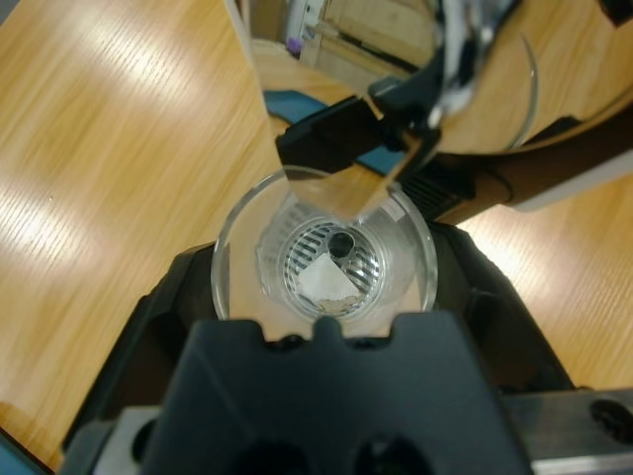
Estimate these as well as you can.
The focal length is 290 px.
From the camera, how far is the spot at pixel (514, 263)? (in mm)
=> Close to 201 mm.
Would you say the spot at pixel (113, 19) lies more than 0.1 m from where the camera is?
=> yes
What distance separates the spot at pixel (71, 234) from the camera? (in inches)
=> 8.6 in from the camera.
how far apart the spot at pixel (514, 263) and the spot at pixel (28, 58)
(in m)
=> The distance is about 0.423 m.
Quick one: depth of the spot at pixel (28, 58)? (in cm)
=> I'd say 23.6 cm.
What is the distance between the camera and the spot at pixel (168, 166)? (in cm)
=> Looks like 22.0 cm.
